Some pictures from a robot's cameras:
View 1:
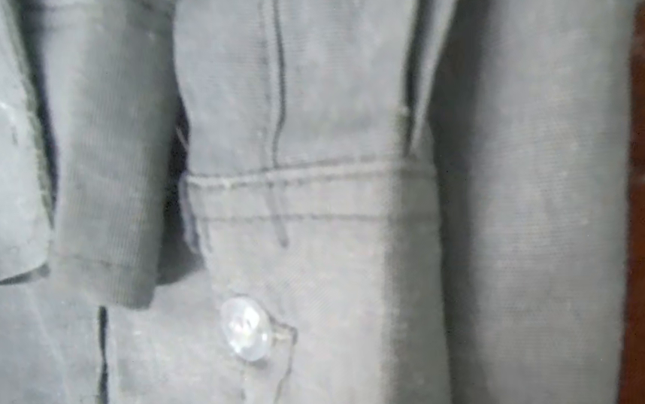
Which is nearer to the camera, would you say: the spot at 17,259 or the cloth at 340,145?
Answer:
cloth at 340,145
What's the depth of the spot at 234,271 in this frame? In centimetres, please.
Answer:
10.4
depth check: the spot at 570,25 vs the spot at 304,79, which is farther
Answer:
spot at 304,79
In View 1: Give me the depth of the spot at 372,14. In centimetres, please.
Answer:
8.1
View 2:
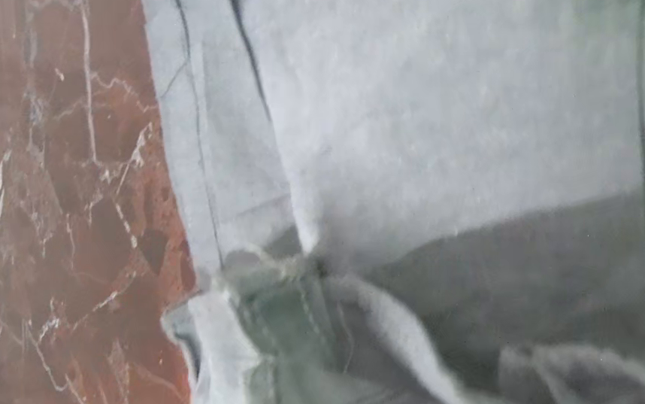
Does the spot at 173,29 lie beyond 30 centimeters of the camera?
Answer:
no
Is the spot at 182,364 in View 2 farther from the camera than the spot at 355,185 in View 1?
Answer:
yes
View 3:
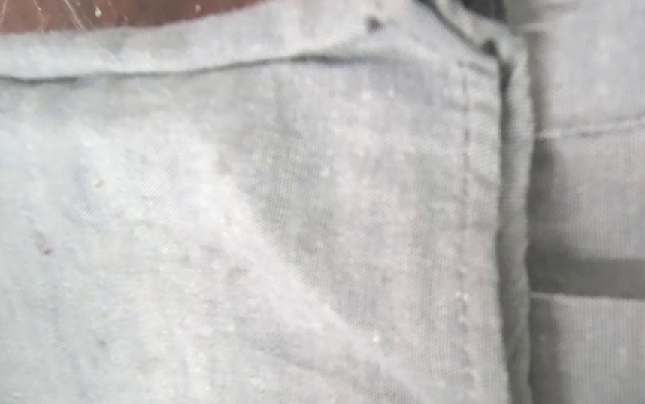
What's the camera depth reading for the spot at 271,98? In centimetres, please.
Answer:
9.6
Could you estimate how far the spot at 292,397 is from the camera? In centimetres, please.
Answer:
9.8
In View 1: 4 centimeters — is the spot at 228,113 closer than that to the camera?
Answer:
no
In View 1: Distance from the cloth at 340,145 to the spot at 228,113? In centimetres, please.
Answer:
2.7
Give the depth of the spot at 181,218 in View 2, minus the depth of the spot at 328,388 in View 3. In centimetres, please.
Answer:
14.9
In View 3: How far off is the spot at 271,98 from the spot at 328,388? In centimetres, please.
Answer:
4.9
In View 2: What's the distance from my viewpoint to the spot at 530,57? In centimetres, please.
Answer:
8.5
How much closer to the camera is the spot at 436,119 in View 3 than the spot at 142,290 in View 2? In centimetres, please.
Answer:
22.8
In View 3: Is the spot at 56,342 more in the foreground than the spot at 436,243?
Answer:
no
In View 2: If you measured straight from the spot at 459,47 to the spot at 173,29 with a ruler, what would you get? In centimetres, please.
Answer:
15.3
